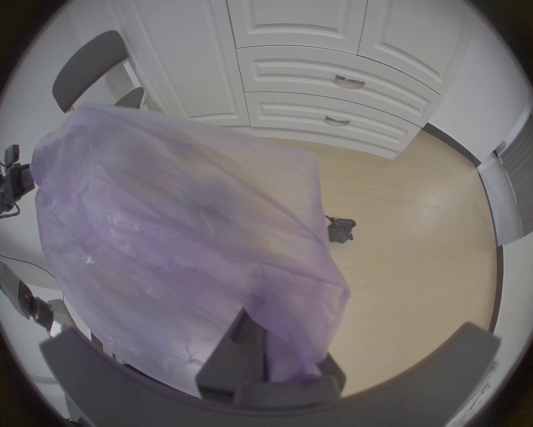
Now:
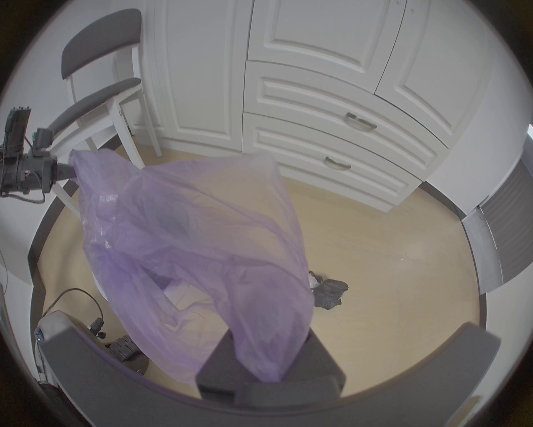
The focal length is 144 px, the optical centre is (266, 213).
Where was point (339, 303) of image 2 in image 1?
[350, 238]
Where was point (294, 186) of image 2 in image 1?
[302, 146]
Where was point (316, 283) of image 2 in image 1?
[330, 223]
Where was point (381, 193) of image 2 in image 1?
[383, 141]
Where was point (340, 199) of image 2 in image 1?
[346, 152]
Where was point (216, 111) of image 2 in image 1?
[220, 97]
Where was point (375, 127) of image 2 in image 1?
[364, 83]
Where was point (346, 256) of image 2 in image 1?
[355, 201]
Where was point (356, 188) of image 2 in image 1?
[359, 140]
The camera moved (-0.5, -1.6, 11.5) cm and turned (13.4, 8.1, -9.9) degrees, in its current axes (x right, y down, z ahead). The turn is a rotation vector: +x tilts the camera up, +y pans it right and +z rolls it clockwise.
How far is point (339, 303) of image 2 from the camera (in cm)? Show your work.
Match in image 1: (350, 238)
Lens distortion: too large to triangulate
Depth by eye: about 33.0 cm
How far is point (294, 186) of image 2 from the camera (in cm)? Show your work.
Match in image 1: (302, 146)
Lens distortion: small
Corrected for the turn = (302, 146) rotated by (-13.4, -8.1, 9.9) degrees = (286, 189)
Disparity in x = 286 - 294 = -8 px, too small to triangulate
Depth by eye: about 64.4 cm
